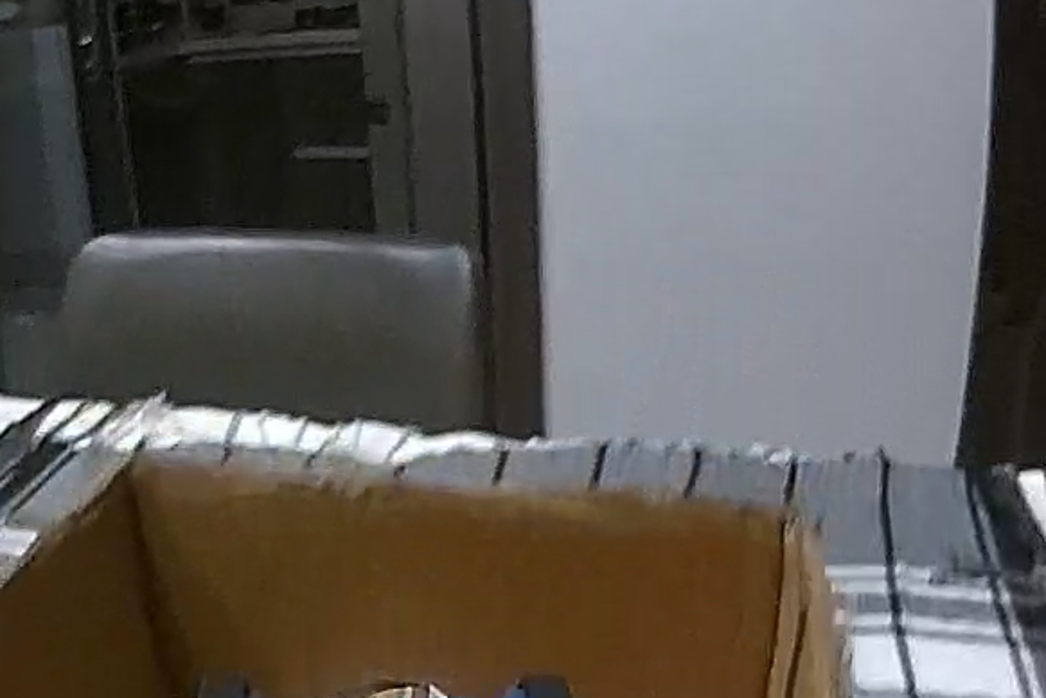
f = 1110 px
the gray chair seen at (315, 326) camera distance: 0.824 m
